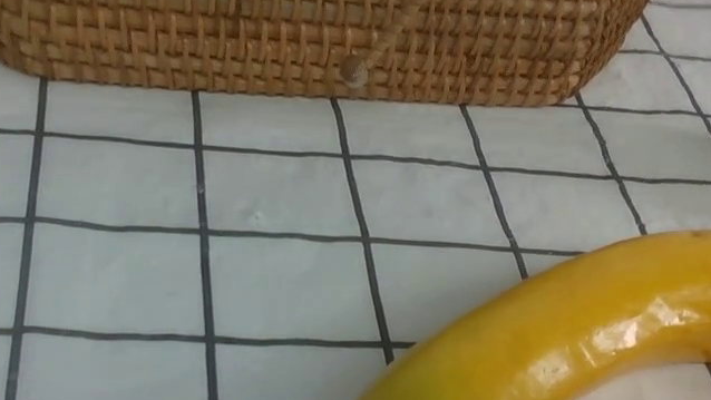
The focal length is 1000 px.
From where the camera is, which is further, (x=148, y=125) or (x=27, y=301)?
(x=148, y=125)

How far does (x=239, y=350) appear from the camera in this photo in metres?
0.261

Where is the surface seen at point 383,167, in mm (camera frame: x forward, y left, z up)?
(330, -9, 10)

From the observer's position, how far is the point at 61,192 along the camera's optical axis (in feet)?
0.947

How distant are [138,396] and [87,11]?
5.04 inches

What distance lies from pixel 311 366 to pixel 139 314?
1.87 inches

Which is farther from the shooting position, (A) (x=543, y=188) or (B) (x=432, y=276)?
(A) (x=543, y=188)

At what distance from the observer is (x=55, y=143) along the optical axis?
11.94 inches

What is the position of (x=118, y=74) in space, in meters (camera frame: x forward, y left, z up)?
(0.327, 0.077, 0.041)

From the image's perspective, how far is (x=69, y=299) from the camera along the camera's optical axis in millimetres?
260

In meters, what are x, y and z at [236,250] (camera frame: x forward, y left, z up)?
(0.288, 0.034, -0.014)

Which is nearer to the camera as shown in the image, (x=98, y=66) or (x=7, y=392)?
(x=7, y=392)

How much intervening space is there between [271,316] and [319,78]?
0.102 metres

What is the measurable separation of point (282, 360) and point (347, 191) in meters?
0.074

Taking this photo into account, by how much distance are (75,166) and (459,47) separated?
13.5cm

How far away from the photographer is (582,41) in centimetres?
35.9

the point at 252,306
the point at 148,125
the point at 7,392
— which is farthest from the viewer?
the point at 148,125

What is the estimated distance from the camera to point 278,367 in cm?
26.0

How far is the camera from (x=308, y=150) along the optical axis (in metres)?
0.328

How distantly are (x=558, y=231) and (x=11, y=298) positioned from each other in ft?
0.557

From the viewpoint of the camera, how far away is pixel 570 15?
0.349 m

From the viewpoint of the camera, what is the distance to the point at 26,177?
0.951 ft

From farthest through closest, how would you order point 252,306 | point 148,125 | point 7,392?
point 148,125, point 252,306, point 7,392
